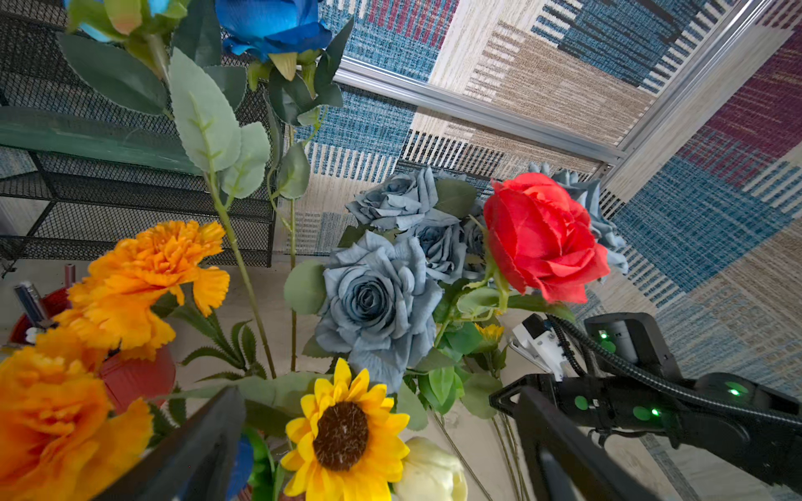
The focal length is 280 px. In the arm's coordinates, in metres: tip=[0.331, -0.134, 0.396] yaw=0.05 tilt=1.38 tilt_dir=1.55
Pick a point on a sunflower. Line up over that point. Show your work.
Sunflower: pixel (347, 433)
Spot straight below the gripper: (334, 480)
Offset right in the image ~ 0.003 m
Offset up in the image ~ 0.019 m
Image right, in the arm's axes = (cos(yaw), sin(yaw)) = (cos(0.05), sin(0.05)) = (0.999, 0.050)
Image up, in the arm's axes = (-sin(yaw), cos(yaw)) = (-0.050, 0.999)
Move = offset right * image right + offset up * image up = 0.003 * (0.999, 0.050) + 0.019 * (-0.050, 0.999) = (0.002, 0.019) m
Target = tip + move = (0.331, -0.134) + (0.002, 0.019) = (0.333, -0.115) m
Length of the move = sqrt(0.002**2 + 0.019**2) = 0.019 m
Lined up before the move (within 0.02 m)? 0.019 < 0.02, so yes
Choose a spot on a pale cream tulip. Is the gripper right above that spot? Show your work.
Pale cream tulip: pixel (429, 472)
Spot straight below the gripper: (334, 480)
Offset right in the image ~ 0.052 m
Offset up in the image ~ 0.005 m
Image right, in the arm's axes = (cos(yaw), sin(yaw)) = (cos(0.05), sin(0.05)) = (0.999, 0.050)
Image up, in the arm's axes = (-sin(yaw), cos(yaw)) = (-0.050, 0.999)
Move = offset right * image right + offset up * image up = 0.052 * (0.999, 0.050) + 0.005 * (-0.050, 0.999) = (0.052, 0.008) m
Target = tip + move = (0.331, -0.134) + (0.052, 0.008) = (0.383, -0.126) m
Length of the move = sqrt(0.052**2 + 0.008**2) = 0.053 m
Lined up (within 0.02 m)? 0.053 >= 0.02, so no
